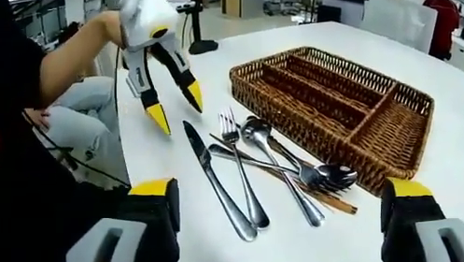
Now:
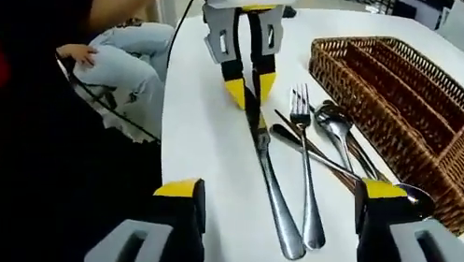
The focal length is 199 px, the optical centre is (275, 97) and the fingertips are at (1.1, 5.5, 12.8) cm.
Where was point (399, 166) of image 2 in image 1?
[319, 151]
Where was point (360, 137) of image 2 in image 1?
[281, 137]
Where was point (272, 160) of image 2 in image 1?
[214, 171]
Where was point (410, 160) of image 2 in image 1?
[325, 144]
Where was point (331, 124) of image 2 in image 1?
[256, 134]
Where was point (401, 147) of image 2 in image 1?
[315, 136]
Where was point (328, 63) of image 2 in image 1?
[244, 86]
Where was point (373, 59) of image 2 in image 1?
[285, 72]
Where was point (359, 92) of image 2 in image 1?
[272, 103]
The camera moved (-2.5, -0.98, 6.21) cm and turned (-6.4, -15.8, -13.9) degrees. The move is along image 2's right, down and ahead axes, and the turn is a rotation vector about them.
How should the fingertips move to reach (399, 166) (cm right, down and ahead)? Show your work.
In image 1: (319, 151)
Lens distortion: too large to triangulate
Depth ≈ 17.8 cm
Right of the camera ≈ 13.5 cm
Down from the camera ≈ 7.5 cm
Offset = (right, down, depth) - fingertips = (13.5, 7.5, 17.8) - (1.1, 5.5, 12.8) = (12.4, 2.0, 5.0) cm
Between the fingers? no
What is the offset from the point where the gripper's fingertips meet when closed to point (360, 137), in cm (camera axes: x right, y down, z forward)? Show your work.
In image 1: (281, 137)
Lens distortion: too large to triangulate
Depth ≈ 22.6 cm
Right of the camera ≈ 10.5 cm
Down from the camera ≈ 4.8 cm
Offset = (right, down, depth) - fingertips = (10.5, 4.8, 22.6) - (1.1, 5.5, 12.8) = (9.4, -0.7, 9.8) cm
Between the fingers? no
